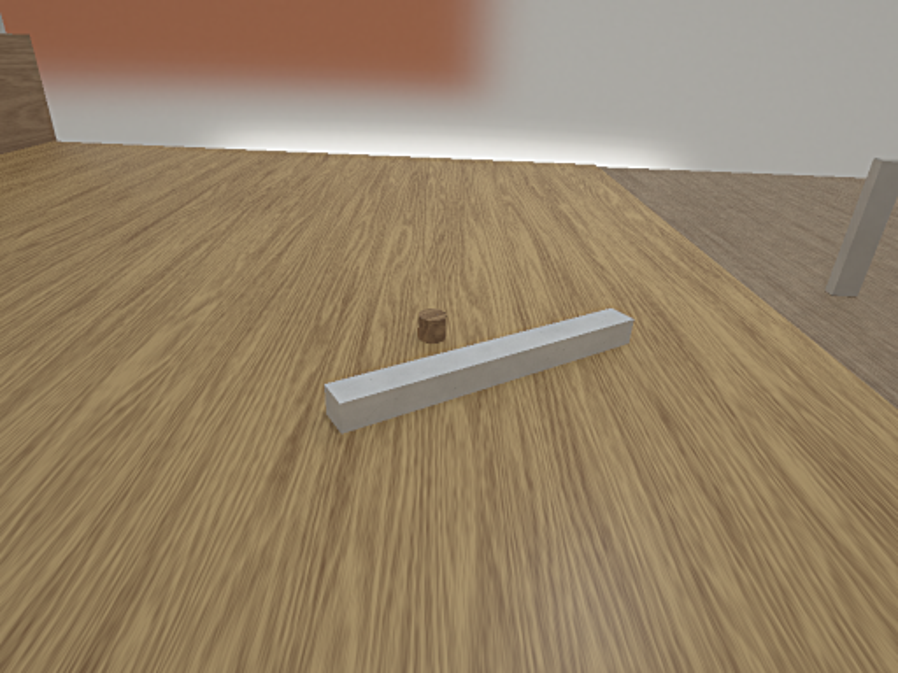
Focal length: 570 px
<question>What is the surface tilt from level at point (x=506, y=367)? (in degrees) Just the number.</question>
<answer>89</answer>
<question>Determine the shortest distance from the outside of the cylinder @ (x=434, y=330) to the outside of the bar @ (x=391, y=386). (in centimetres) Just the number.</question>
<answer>4.8</answer>
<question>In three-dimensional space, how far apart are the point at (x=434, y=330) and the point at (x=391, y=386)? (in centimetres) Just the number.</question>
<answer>10.1</answer>
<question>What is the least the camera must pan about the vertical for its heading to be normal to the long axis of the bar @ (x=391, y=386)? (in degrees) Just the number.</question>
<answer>32</answer>
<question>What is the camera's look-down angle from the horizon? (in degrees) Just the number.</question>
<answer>27</answer>
